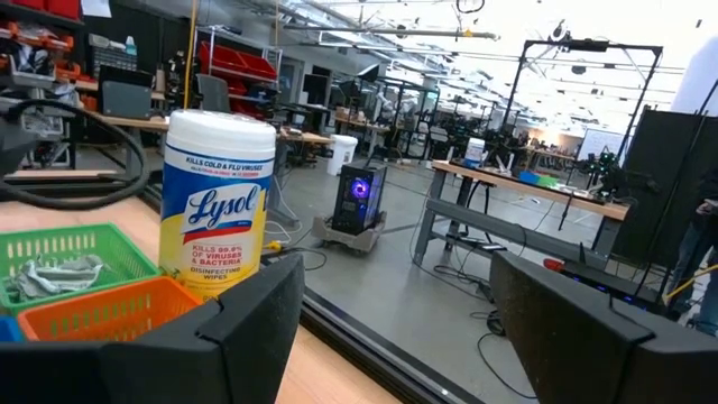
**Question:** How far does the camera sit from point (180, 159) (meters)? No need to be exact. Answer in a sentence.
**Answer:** Its depth is about 0.3 m.

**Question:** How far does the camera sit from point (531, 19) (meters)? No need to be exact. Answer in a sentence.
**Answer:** Its depth is about 4.3 m.

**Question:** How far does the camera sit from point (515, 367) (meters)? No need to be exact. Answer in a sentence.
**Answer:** Its depth is about 1.8 m.

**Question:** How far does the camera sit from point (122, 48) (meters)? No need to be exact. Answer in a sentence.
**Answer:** Its depth is about 3.2 m.

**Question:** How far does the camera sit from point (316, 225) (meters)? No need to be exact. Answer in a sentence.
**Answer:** Its depth is about 2.8 m.

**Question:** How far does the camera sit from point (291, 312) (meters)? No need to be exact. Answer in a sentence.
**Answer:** Its depth is about 0.1 m.

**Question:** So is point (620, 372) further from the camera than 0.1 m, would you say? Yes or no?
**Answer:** No

